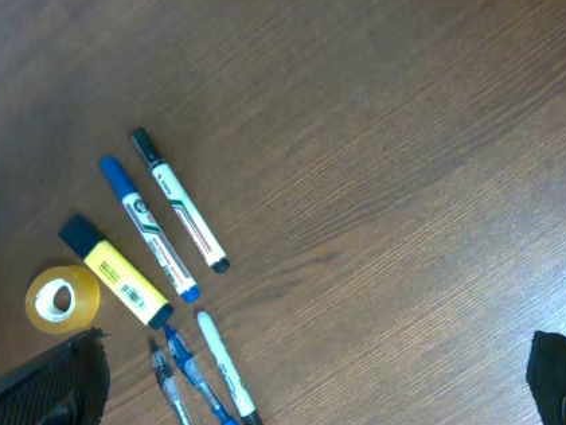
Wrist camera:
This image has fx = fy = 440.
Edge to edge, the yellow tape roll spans 2.3 inches.
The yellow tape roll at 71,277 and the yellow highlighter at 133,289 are 2.2 inches apart.
